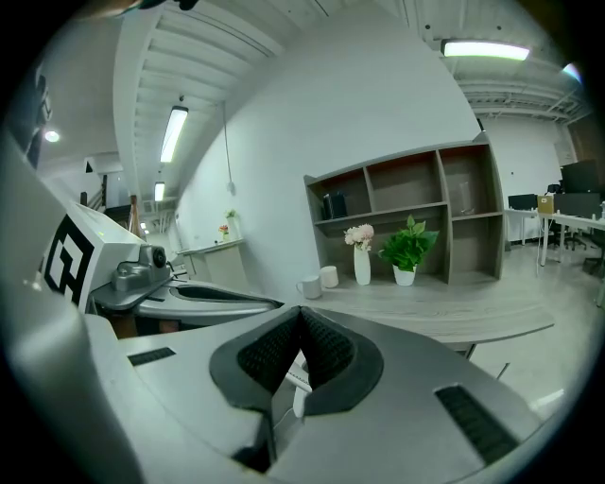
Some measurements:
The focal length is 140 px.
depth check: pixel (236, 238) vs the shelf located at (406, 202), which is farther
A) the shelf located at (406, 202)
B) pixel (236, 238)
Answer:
B)
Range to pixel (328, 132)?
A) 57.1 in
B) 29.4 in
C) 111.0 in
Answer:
B)
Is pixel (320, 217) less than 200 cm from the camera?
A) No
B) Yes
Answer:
B)
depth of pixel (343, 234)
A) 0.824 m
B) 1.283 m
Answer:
A)
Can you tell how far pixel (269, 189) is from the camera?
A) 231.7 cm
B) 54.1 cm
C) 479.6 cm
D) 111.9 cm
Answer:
D)
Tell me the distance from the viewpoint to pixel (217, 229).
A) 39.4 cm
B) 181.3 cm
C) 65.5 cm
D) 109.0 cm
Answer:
B)
